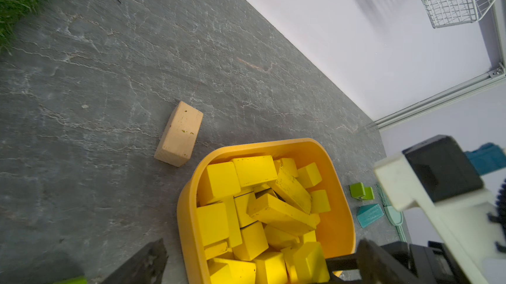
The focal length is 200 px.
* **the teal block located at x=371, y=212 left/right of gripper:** Right
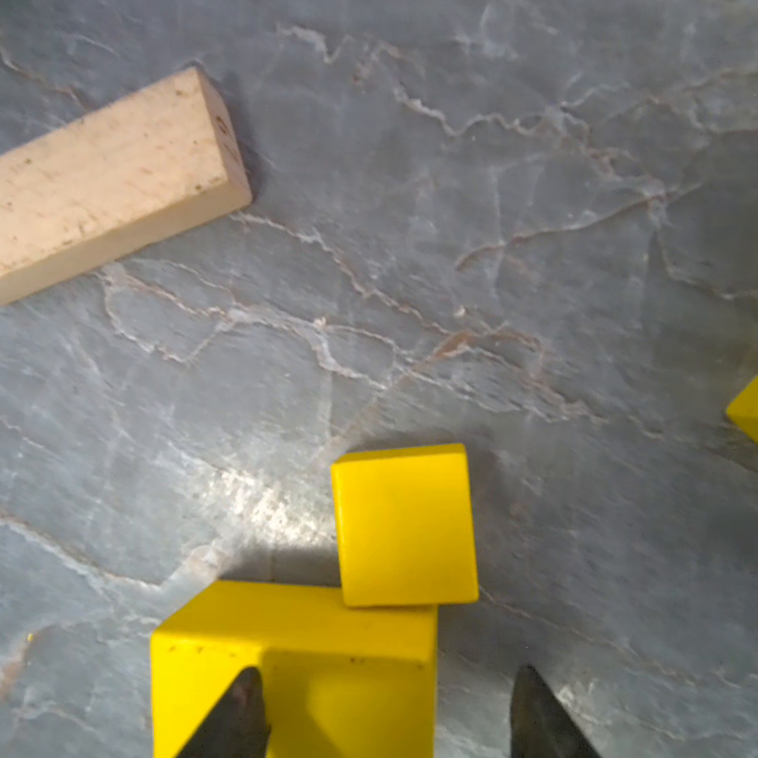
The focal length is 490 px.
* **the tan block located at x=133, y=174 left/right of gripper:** Left
